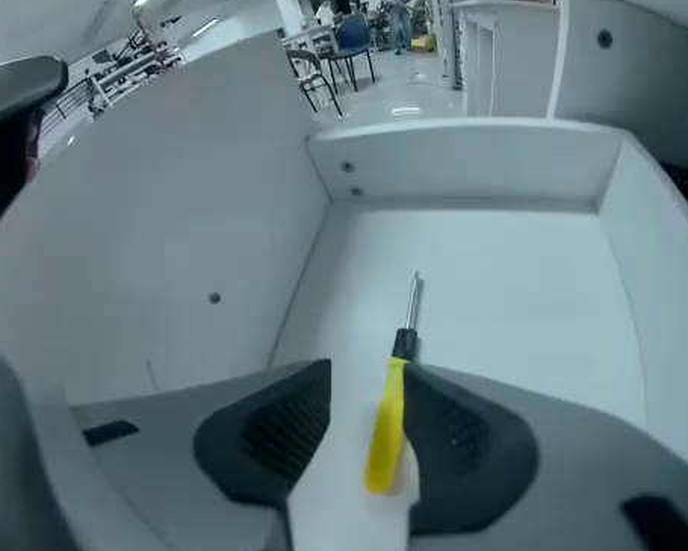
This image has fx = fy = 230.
Operator: The surface at (339, 53) or the surface at (451, 53), which one's closer?
Robot: The surface at (451, 53).
Operator: how far away is the surface at (301, 50) from the camera in this shot
A rough figure will do.
Robot: 1.4 metres.
Operator: Compute the depth of the surface at (359, 40) in camera coordinates. A rough figure will do.
Robot: 1.8 metres.
Operator: What's the distance from my viewpoint to the surface at (396, 112)? A rough figure will do.
Robot: 1.5 metres.
Operator: At what distance from the camera does the surface at (390, 105) appear? A rough figure will do.
Robot: 1.6 metres.
